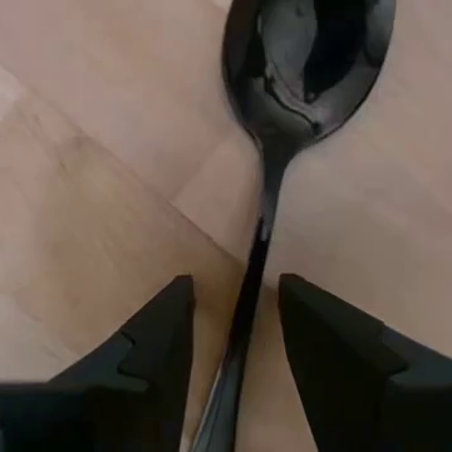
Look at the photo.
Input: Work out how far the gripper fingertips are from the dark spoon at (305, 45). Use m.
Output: 0.065 m
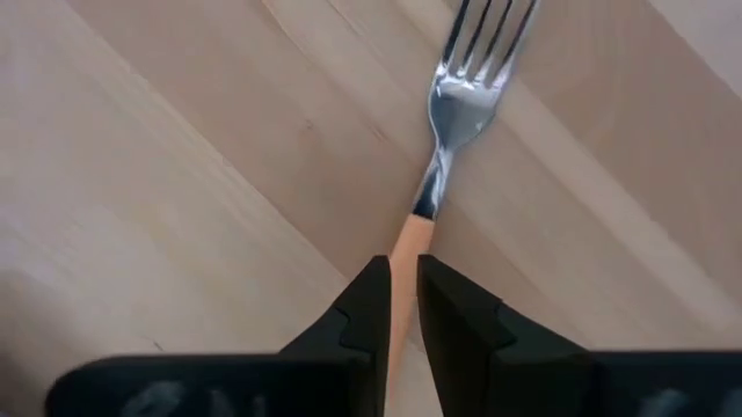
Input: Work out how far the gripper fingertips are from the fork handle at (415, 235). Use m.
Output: 0.022 m
